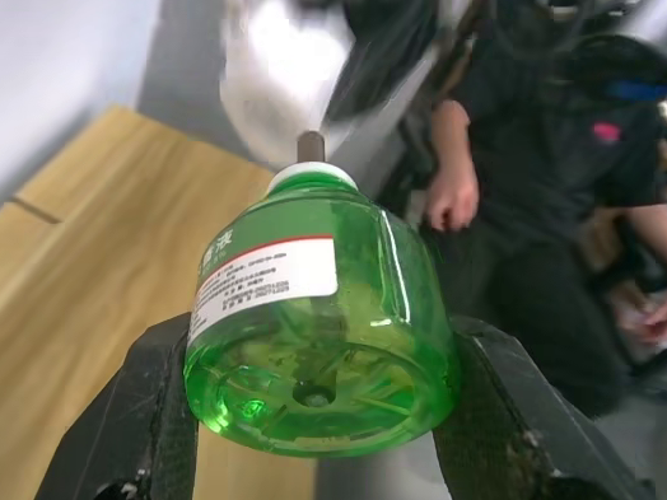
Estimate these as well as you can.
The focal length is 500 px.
**Sorting objects by depth in ascending order, with depth measured from the camera, which comes first, the green liquid bottle @ (321, 353) or the white cap @ (301, 168)?**
The green liquid bottle

**If I tell someone to run a cable straight from the camera to one object, which needs more cable, the green liquid bottle @ (321, 353) or the white cap @ (301, 168)?**
The white cap

